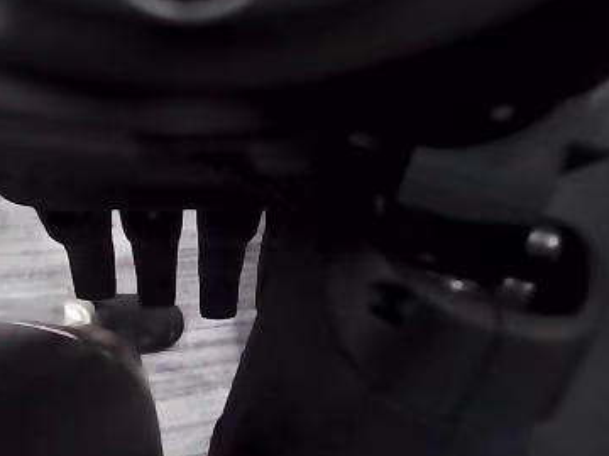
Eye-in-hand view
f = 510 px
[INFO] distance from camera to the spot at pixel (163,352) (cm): 56.9
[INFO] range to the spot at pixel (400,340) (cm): 6.2
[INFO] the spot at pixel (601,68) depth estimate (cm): 6.0
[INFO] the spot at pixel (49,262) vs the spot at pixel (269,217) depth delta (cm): 47.2
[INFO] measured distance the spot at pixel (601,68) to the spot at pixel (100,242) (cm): 13.7
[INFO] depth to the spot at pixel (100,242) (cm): 15.7
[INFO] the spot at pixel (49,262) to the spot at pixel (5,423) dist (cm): 55.7
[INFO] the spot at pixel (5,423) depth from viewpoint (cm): 5.1
